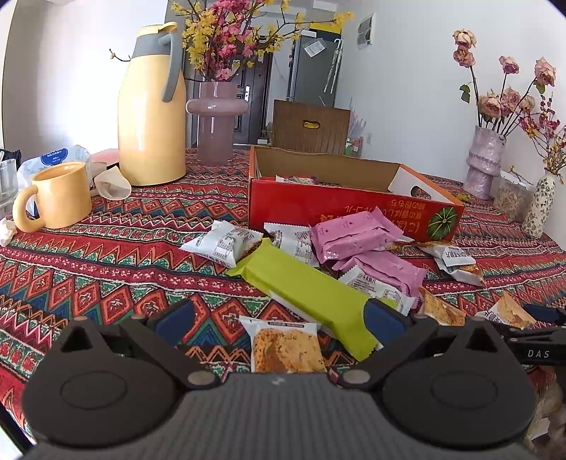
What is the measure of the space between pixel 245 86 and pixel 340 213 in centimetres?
479.8

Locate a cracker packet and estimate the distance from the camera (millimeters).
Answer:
(286, 344), 157 millimeters

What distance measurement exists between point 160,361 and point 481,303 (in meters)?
0.331

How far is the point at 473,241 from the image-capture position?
1.276 ft

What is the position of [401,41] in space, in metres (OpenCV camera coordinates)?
(0.833, -1.331, 1.309)

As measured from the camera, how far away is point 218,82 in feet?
1.657

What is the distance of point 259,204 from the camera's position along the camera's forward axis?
1.009ft

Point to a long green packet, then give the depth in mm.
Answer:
(310, 294), 209 mm

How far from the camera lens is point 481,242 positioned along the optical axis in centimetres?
39.0

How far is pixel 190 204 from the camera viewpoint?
15.20 inches

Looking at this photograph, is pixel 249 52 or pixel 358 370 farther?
pixel 249 52

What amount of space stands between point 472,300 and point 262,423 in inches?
12.20

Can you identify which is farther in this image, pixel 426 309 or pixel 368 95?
pixel 368 95

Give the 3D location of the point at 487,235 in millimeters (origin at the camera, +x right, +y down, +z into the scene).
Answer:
(429, -1, 421)

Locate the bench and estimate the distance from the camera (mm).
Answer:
(107, 254), 251 mm

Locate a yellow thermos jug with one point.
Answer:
[152,116]

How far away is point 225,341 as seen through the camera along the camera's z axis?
17.9 centimetres

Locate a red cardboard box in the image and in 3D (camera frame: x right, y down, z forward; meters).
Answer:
(340, 209), at (0.073, -0.032, 0.317)

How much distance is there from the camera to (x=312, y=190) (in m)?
0.302

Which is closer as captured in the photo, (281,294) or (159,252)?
(281,294)

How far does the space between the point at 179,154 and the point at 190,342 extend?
0.392m

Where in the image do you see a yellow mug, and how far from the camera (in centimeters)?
[59,196], 26.6 centimeters

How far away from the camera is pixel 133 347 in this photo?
0.243ft
